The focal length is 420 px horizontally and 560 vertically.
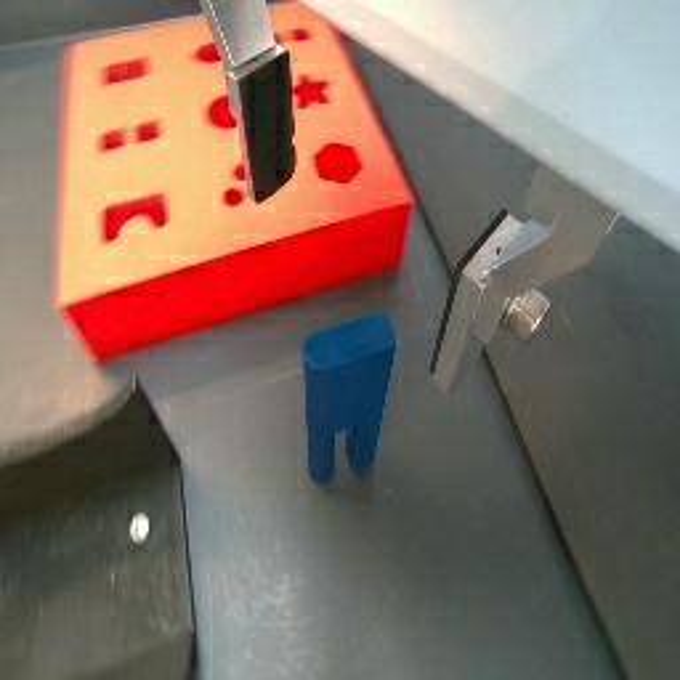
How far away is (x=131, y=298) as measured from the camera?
256 mm

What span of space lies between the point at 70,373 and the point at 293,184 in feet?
0.59

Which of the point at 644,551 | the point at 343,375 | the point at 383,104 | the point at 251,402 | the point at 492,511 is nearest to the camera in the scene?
the point at 343,375

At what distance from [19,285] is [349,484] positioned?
0.27 m

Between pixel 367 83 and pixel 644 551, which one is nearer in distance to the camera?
pixel 644 551

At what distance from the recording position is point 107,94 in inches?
12.92

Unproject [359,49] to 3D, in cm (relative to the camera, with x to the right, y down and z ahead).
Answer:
(3.0, -23.1, 43.7)

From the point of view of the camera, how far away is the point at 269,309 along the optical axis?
0.30 metres

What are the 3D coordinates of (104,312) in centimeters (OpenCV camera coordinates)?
(-14.1, -1.3, 25.6)

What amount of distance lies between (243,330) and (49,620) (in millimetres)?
163

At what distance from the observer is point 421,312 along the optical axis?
30.5 centimetres

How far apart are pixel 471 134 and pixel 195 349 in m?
0.24

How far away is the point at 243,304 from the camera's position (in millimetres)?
292

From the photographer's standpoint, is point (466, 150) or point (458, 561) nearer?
point (458, 561)

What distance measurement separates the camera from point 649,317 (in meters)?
0.22

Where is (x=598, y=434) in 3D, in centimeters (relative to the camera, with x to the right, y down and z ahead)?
(14.7, 3.9, 22.7)

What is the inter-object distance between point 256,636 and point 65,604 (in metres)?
0.10

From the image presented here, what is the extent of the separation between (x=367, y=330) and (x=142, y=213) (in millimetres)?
183

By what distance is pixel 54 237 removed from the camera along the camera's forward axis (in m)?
0.33

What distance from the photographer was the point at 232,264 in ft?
0.87

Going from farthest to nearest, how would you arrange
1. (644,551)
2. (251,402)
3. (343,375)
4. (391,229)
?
(391,229) → (251,402) → (644,551) → (343,375)

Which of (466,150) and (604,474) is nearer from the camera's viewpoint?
(604,474)

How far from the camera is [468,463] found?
0.26 meters
